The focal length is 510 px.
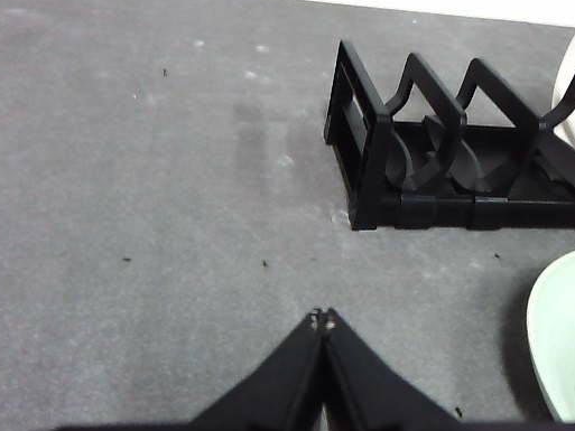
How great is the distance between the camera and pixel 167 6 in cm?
60.7

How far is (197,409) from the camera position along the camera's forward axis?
214 millimetres

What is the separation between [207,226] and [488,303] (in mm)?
167

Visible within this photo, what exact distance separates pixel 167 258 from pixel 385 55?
0.396 meters

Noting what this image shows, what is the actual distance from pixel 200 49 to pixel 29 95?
0.568 ft

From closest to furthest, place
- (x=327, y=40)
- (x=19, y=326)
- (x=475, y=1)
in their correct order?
(x=19, y=326), (x=327, y=40), (x=475, y=1)

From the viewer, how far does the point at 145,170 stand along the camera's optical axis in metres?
0.343

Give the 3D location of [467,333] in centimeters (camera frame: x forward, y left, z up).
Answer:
(26.0, -9.4, -6.2)

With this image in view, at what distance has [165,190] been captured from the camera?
12.93 inches

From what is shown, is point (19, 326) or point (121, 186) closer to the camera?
point (19, 326)

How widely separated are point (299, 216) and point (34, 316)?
0.505 feet

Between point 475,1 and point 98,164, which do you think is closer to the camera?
point 98,164

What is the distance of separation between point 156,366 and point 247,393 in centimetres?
15.4

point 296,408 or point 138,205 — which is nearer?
point 296,408

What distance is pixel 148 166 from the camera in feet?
1.141

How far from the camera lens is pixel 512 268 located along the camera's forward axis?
0.999 ft

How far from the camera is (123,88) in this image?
431 millimetres

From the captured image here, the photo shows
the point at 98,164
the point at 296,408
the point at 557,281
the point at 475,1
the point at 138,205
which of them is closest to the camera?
the point at 296,408

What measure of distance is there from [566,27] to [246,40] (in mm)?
524

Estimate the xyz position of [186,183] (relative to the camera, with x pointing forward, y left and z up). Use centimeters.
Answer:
(33.8, 6.5, 2.1)

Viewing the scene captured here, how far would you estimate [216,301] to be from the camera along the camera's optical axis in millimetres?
261

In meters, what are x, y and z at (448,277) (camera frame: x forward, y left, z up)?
(0.292, -0.095, -0.036)

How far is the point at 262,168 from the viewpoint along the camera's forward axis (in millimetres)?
361
